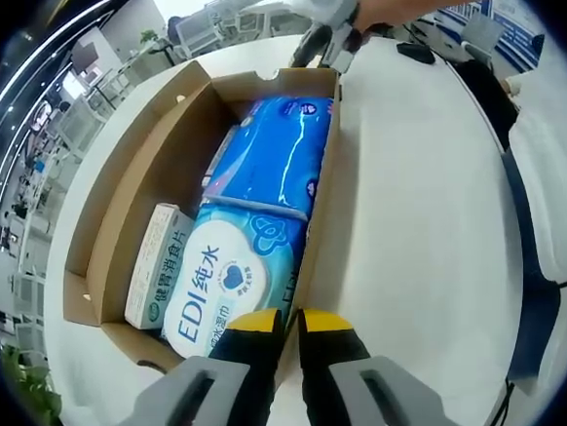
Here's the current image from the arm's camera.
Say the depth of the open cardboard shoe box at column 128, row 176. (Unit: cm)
Around 21.8cm.
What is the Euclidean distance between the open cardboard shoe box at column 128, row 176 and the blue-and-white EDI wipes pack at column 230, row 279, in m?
Around 0.219m.
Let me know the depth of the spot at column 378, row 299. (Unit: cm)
Around 15.6cm.
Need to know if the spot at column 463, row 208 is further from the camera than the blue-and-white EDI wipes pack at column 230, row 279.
Yes.
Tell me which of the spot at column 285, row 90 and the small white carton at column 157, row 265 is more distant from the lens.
The spot at column 285, row 90.
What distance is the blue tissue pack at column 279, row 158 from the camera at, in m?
Around 0.163m.
